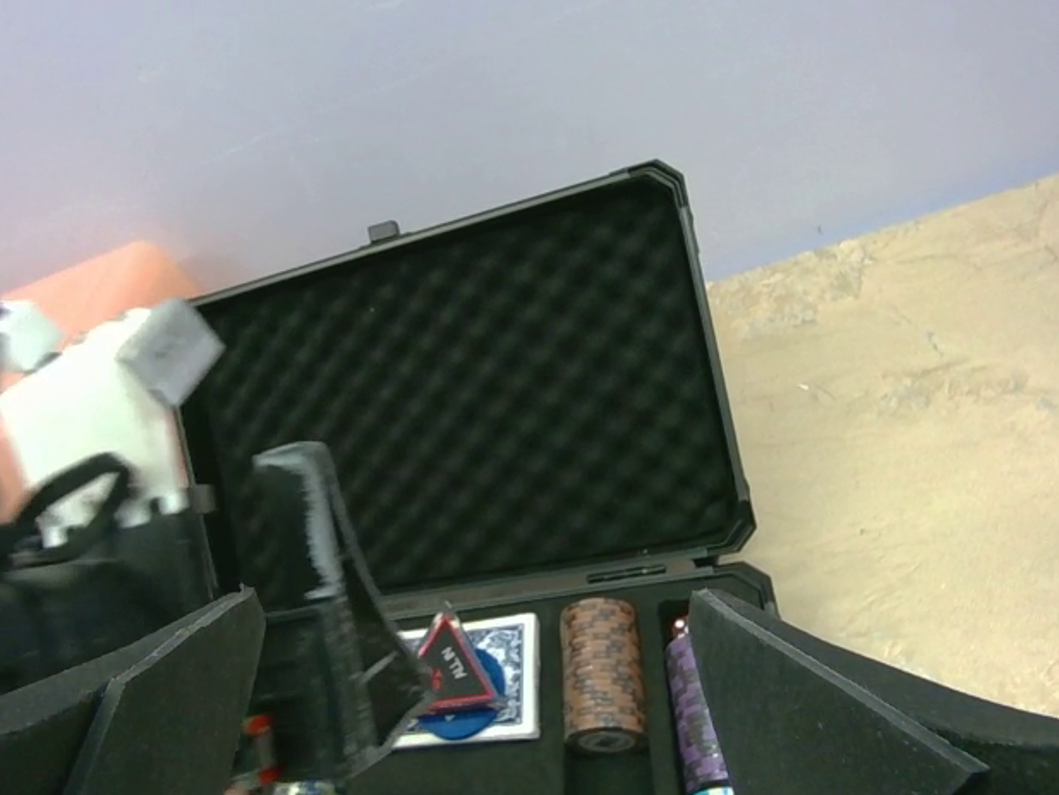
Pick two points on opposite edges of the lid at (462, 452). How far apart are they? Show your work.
Real size ≈ 20.7 cm
Opposite edges: (417, 233), (490, 581)
Size in the image = √((490 − 417)² + (581 − 233)²) = 356 px
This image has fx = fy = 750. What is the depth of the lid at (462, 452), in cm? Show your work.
Distance = focal length × real size / size in the image = 750 × 20.7 / 356 = 43.6 cm
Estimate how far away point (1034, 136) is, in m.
0.56
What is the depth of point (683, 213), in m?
0.39
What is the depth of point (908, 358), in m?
0.50
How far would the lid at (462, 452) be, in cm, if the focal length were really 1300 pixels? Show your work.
Distance = focal length × real size / size in the image = 1300 × 20.7 / 356 = 75.6 cm
